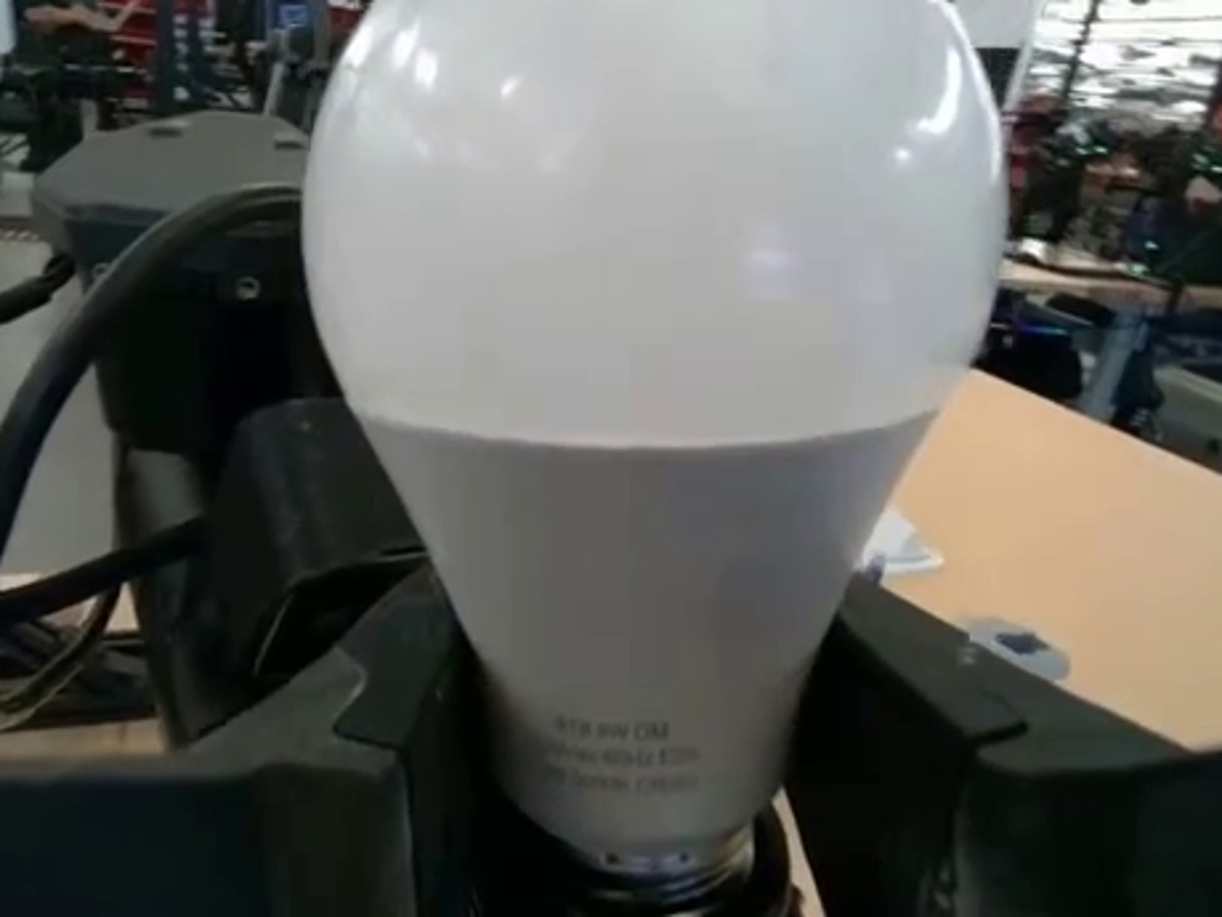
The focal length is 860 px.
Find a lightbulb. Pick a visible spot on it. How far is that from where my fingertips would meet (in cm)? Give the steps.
Where the fingertips would meet: at (622, 579), depth ~ 10.9 cm
Lightbulb: at (652, 360), depth ~ 5.5 cm
Forward = object depth - fingertip depth = 5.5 - 10.9 = -5.4 cm
Right of the fingertips ~ -0.3 cm
Down from the fingertips ~ -2.3 cm
Distance = sqrt(forward**2 + right**2 + down**2) = sqrt((-5.4)**2 + (-0.3)**2 + (-2.3)**2) = 5.9 cm
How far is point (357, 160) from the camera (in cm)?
6.0
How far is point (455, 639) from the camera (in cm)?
7.7
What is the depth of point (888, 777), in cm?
7.0
